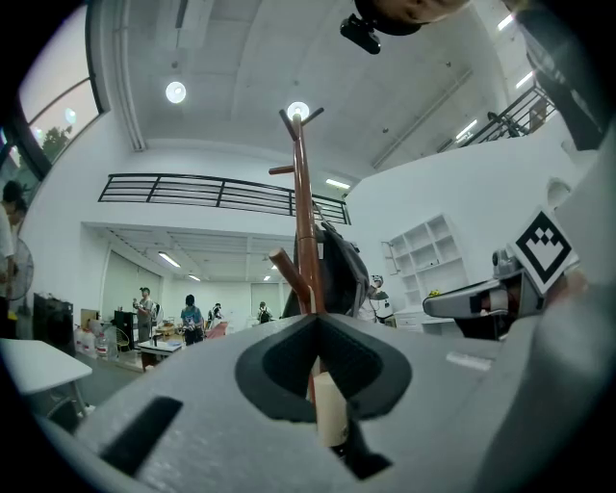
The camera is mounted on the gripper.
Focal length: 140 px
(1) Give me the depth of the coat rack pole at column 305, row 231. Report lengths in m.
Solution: It's roughly 0.23 m from the lens.
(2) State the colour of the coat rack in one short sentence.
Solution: The coat rack is reddish brown.
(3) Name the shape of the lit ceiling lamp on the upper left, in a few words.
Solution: Round, like a ball
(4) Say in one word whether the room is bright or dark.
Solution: Bright
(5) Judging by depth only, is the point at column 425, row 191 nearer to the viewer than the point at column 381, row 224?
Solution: Yes.
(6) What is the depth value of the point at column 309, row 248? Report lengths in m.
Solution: I'd estimate 0.22 m.
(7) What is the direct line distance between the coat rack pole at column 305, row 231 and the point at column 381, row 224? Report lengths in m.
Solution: Best guess: 2.74 m.
